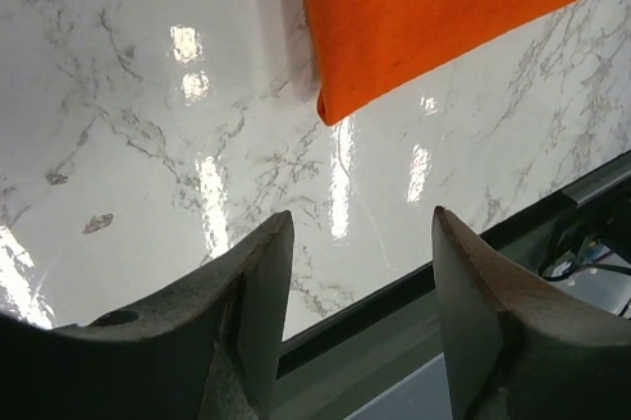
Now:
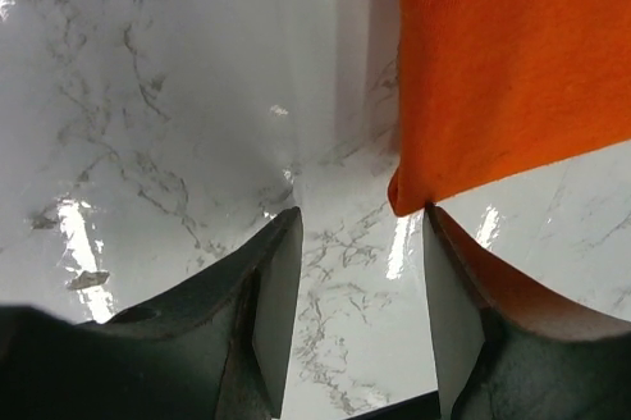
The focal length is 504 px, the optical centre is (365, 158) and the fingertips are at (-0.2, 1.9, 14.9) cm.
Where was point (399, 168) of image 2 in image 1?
[322, 89]
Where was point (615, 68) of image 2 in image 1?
out of view
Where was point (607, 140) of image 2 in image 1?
[472, 42]
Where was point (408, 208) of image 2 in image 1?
[335, 118]
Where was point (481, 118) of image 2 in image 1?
[374, 40]
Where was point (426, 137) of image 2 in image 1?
[337, 59]
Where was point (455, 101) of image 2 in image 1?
[351, 29]
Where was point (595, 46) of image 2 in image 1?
out of view
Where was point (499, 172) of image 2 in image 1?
[398, 79]
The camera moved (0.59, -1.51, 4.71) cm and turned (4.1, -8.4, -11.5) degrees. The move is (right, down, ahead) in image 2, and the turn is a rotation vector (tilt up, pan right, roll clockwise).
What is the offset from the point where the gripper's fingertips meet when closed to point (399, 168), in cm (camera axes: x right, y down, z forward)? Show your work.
Same point in image 1: (322, 89)
Lens distortion: small
Corrected for the turn = (322, 89) rotated by (-4.1, 8.4, 11.5) degrees = (407, 126)
Parallax in y = 126 - 168 = -42 px
Pixels from centre = 126 - 158 = -32 px
Depth = (focal length * move down - pixels from centre * move ahead) / parallax = (504 * (-1.51) - (-32) * 4.71) / (-42) = (-761.04 - (-150.72)) / (-42) = -610.32 / (-42) = 14.5 cm
Right of the camera = (x - centre x) * depth / focal length = (399 - 365) * 14.5 / 504 = 1.0 cm
Down from the camera = (y - centre y) * depth / focal length = (168 - 158) * 14.5 / 504 = 0.3 cm
From the fingertips = (right, down, depth) - fingertips = (1.0, 0.3, 14.5) - (-0.2, 1.9, 14.9) = (1.2, -1.6, -0.4) cm
Is that point where the fingertips would close? maybe
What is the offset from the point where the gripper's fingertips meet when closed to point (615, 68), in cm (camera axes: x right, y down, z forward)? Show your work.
Same point in image 1: out of view, so can't triangulate
Estimated depth ≈ 14.6 cm
Right of the camera = (x - centre x) * depth / focal length = (615 - 365) * 14.6 / 504 = 7.2 cm
Down from the camera = (y - centre y) * depth / focal length = (68 - 158) * 14.6 / 504 = -2.6 cm
From the fingertips = (right, down, depth) - fingertips = (7.2, -2.6, 14.6) - (-0.2, 1.9, 14.9) = (7.4, -4.5, -0.3) cm
Is that point where the fingertips would close? no
